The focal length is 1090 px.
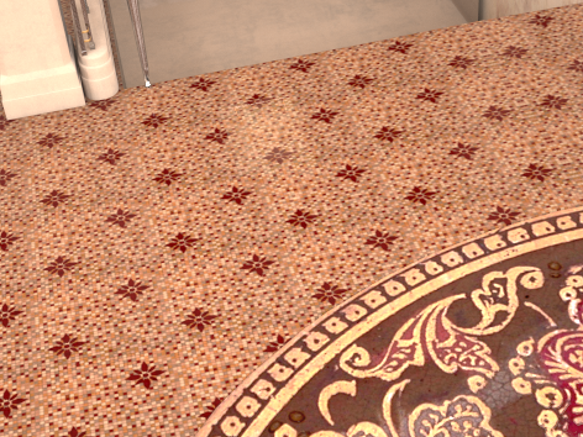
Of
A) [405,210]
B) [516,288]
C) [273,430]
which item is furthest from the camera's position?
[405,210]

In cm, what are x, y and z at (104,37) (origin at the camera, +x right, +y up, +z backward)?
(-105, 101, -610)

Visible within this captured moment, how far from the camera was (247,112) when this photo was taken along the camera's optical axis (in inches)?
230

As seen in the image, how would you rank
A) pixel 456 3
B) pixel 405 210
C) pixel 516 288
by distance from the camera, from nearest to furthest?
pixel 516 288, pixel 405 210, pixel 456 3

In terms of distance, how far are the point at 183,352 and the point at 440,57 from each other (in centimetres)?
255

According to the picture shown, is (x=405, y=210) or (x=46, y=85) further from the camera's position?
(x=46, y=85)

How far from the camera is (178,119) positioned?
584 cm

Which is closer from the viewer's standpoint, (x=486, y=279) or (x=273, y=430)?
(x=273, y=430)

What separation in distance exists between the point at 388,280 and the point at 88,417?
4.63 ft

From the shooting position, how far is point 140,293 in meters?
4.75

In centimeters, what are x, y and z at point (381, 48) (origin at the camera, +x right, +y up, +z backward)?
(50, 96, -625)

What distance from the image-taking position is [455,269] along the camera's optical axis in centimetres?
473

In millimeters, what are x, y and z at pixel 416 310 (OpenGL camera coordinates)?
(519, -384, -4544)

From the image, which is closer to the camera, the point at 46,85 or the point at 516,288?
the point at 516,288

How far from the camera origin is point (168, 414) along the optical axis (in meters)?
4.17

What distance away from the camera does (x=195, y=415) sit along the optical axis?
13.7 feet

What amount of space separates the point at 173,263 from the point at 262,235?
433 millimetres

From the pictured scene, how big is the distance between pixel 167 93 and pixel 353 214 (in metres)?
1.55

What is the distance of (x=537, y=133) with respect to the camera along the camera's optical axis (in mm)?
5462

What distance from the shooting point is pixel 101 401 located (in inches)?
167

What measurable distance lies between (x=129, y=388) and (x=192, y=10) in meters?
9.60

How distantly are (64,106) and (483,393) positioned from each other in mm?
3005

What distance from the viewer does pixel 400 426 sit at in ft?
13.3
